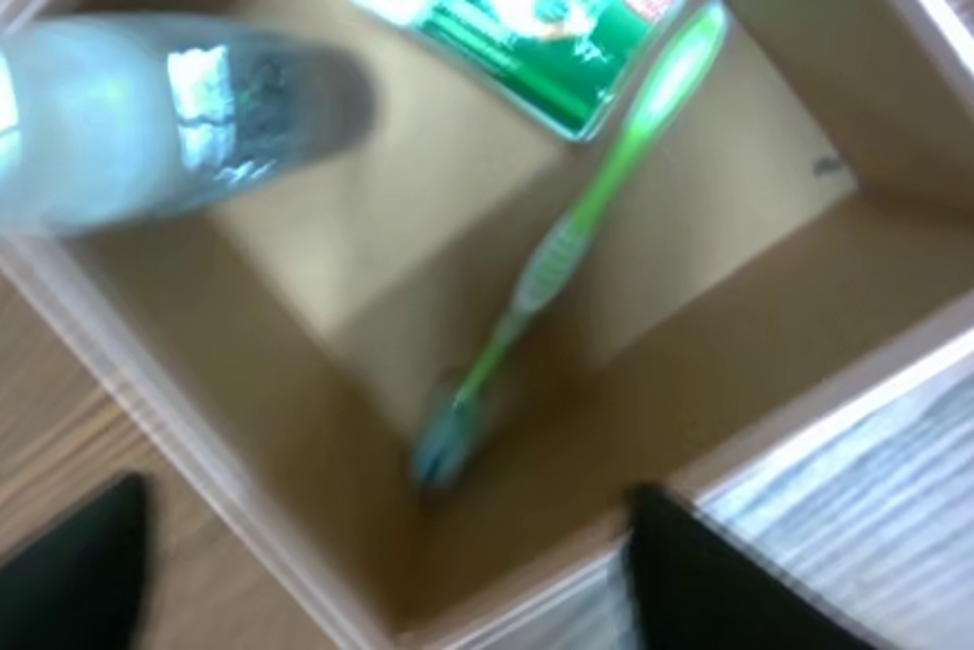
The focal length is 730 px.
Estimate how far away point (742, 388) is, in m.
0.18
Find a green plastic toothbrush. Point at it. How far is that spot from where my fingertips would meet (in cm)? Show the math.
Where the fingertips would meet: at (386, 506), depth: about 9.5 cm
Green plastic toothbrush: at (560, 258), depth: about 24.4 cm
Ahead = object depth - fingertip depth = 24.4 - 9.5 = 14.9 cm
Right of the fingertips: about 5.7 cm
Down from the fingertips: about -3.0 cm
Distance = sqrt(ahead^2 + right^2 + down^2) = sqrt(14.9^2 + 5.7^2 + (-3.0)^2) = 16.2 cm
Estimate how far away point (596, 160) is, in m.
0.25
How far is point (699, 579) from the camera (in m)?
0.07
